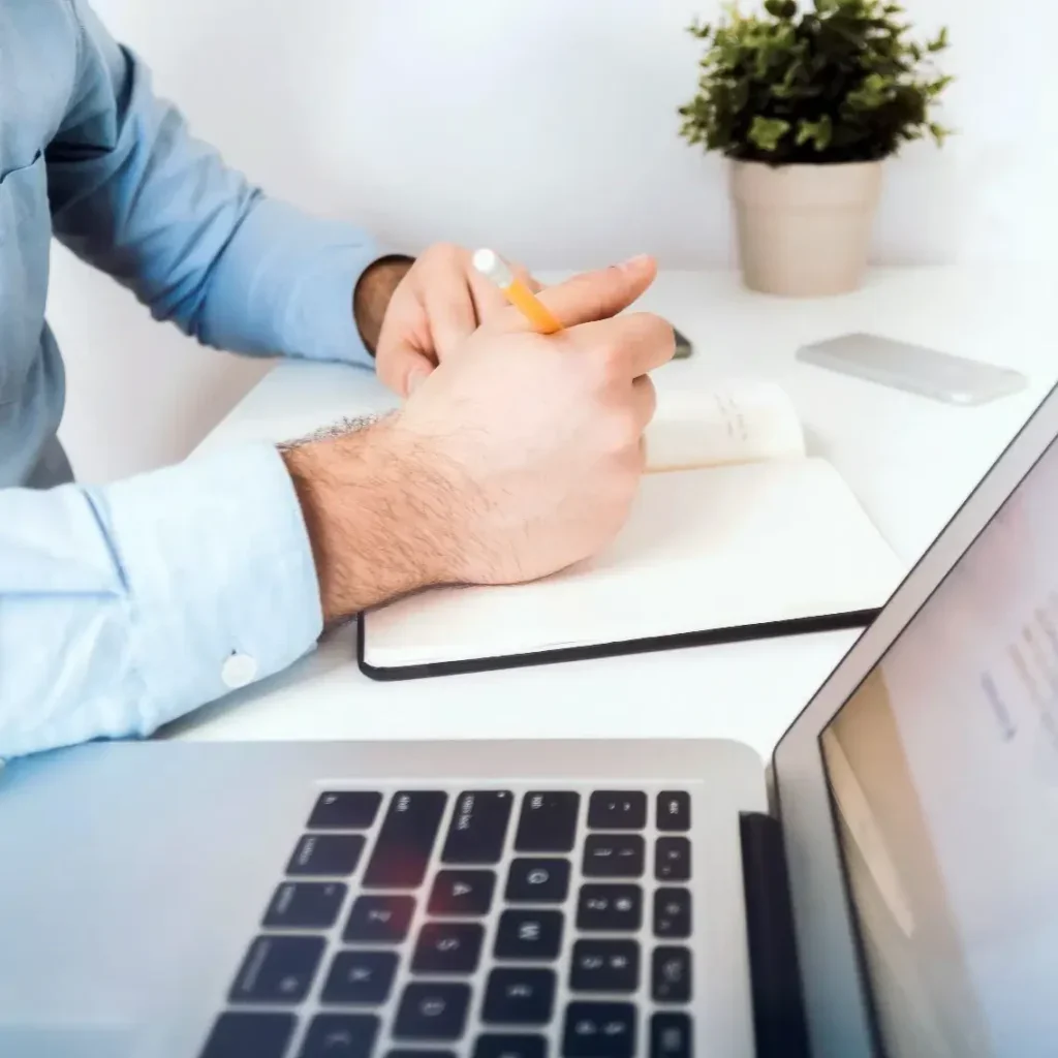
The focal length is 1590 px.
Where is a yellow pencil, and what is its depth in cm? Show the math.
Location: (516, 291)
Endpoints: (477, 251), (555, 332)
Span in the image = sqrt((555 - 477)^2 + (332 - 251)^2) = 112 px
Actual span: about 4.4 cm
Depth = focal length * actual span / span in the image = 1590 * 4.4 / 112 = 62.5 cm
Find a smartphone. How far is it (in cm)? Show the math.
Location: (913, 369)
Endpoints: (801, 348), (1023, 389)
Span in the image = sqrt((1023 - 801)^2 + (389 - 348)^2) = 226 px
Actual span: about 11.7 cm
Depth = focal length * actual span / span in the image = 1590 * 11.7 / 226 = 82.3 cm
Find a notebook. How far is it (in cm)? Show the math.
Location: (672, 558)
Endpoints: (363, 667), (849, 490)
Span in the image = sqrt((849 - 363)^2 + (667 - 490)^2) = 517 px
Actual span: about 20.1 cm
Depth = focal length * actual span / span in the image = 1590 * 20.1 / 517 = 61.8 cm
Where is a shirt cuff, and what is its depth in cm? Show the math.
Location: (212, 578)
Endpoints: (192, 707), (226, 450)
Span in the image = sqrt((226 - 192)^2 + (707 - 450)^2) = 259 px
Actual span: about 9.4 cm
Depth = focal length * actual span / span in the image = 1590 * 9.4 / 259 = 57.7 cm
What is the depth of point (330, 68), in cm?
108.6
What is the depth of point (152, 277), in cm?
95.9
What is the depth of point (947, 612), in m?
0.491
